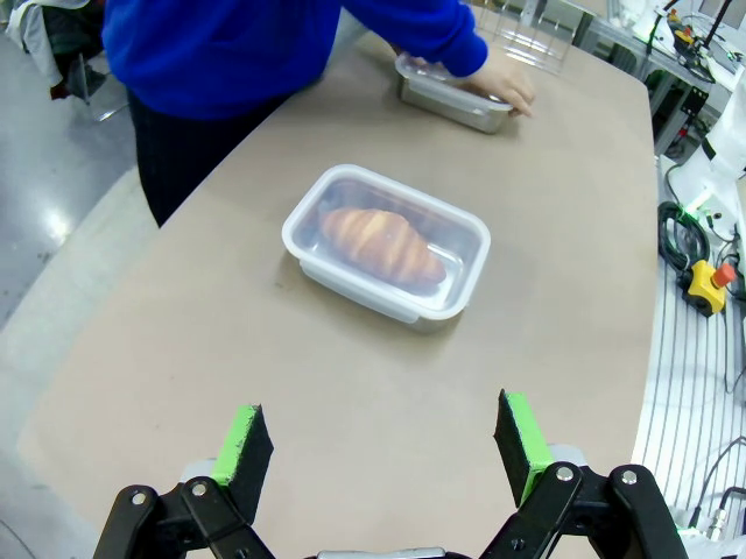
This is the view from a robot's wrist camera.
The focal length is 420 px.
From the gripper camera's point of view, where exactly is the croissant? Please answer with x, y, z in millimetres using the axes x right, y down, z forward. 1, -48, 430
What is the camera-relative position of the lid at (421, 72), in millimetres, with the axes x right, y down, z forward? 72, -322, 581
